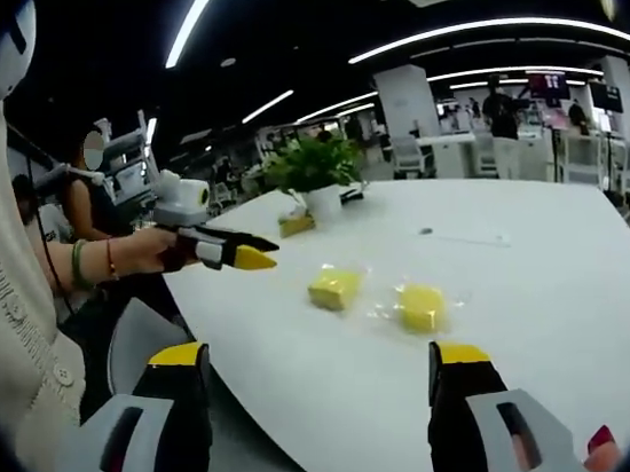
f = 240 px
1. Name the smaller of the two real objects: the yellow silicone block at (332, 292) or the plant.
The yellow silicone block.
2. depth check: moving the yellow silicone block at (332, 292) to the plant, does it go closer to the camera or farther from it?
Farther.
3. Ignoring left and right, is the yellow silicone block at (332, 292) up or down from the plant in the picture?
Down.
